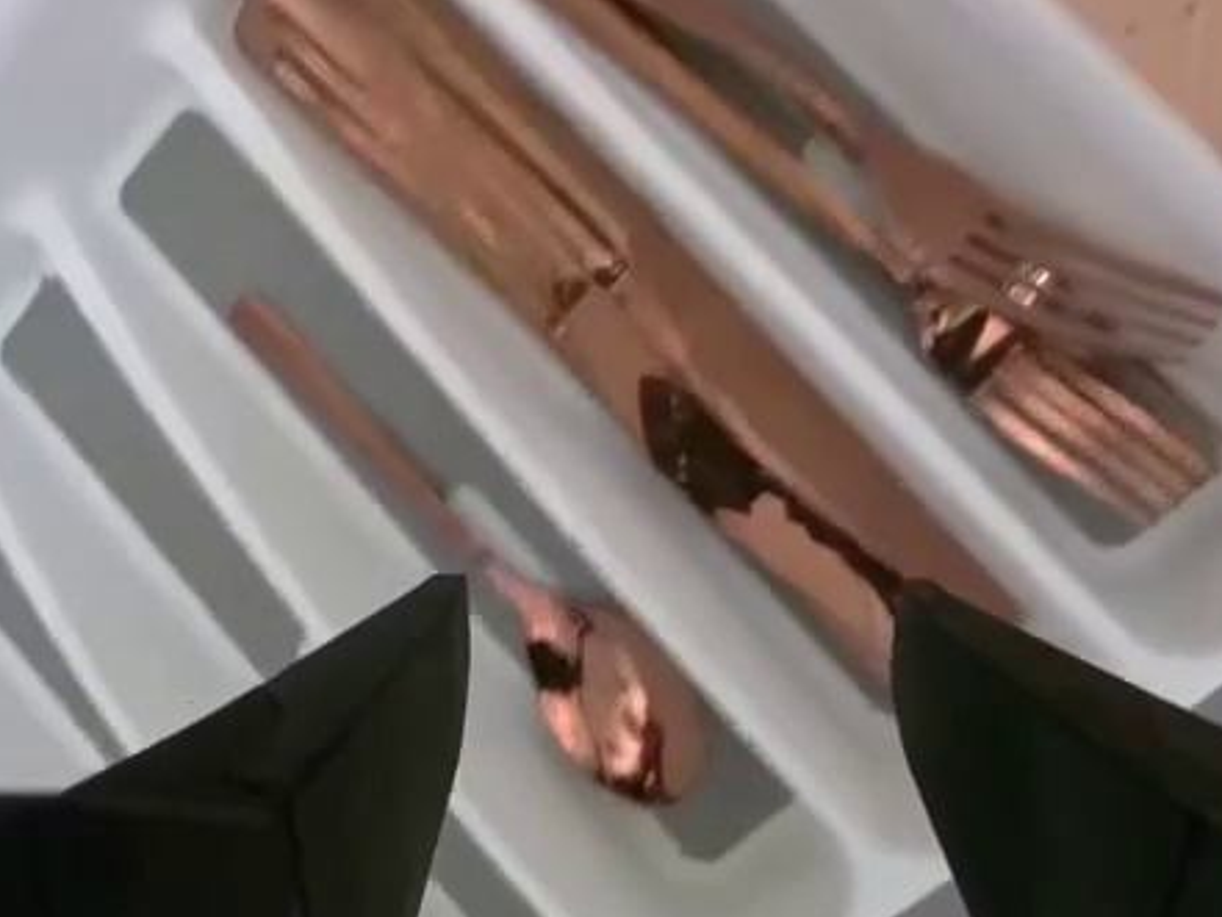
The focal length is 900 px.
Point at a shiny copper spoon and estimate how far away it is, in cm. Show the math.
Pixel: (613, 693)
Edges: (271, 302), (689, 790)
Span in pixels = √((689 - 271)² + (790 - 302)²) = 643 px
Physical span ≈ 15.9 cm
Depth = focal length · physical span / span in pixels = 900 · 15.9 / 643 = 22.3 cm
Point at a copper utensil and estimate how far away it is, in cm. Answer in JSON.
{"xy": [954, 239], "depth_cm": 18.3}
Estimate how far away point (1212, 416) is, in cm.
17.4
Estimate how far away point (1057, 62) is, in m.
0.145
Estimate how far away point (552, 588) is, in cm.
21.7
